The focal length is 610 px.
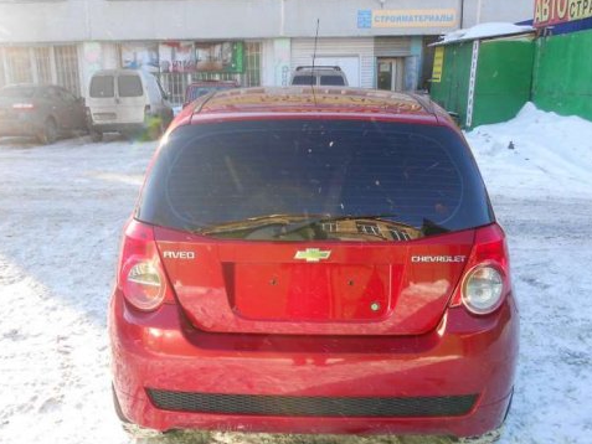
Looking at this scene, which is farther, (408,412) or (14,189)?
(14,189)

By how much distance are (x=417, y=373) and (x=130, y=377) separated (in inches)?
48.5

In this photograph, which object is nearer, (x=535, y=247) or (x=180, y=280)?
(x=180, y=280)

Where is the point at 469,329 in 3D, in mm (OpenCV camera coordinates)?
(730, 452, 2588)

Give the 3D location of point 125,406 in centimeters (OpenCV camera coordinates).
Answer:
(-77, 83, 272)

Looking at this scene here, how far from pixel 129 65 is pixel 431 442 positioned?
1024 inches

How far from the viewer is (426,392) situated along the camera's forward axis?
2564 mm

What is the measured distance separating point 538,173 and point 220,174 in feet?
30.8

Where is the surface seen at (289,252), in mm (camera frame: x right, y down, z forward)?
(-26, 128, 2573)

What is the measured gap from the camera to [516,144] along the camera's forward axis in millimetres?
13067

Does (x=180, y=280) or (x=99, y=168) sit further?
(x=99, y=168)

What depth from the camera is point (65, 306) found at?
4.72 meters

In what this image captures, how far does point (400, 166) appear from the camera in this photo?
275cm

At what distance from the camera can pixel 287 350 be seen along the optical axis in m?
2.54

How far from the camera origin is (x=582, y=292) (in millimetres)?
5085

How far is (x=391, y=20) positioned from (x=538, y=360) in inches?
953

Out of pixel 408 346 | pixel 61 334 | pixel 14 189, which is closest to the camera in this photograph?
pixel 408 346

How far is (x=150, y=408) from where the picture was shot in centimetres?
266

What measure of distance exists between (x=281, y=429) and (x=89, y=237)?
471cm

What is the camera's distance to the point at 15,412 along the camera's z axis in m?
3.26

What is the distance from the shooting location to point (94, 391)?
3.48 m

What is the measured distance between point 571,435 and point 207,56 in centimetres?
2546

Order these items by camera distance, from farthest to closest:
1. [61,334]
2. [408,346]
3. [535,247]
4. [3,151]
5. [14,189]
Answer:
[3,151]
[14,189]
[535,247]
[61,334]
[408,346]
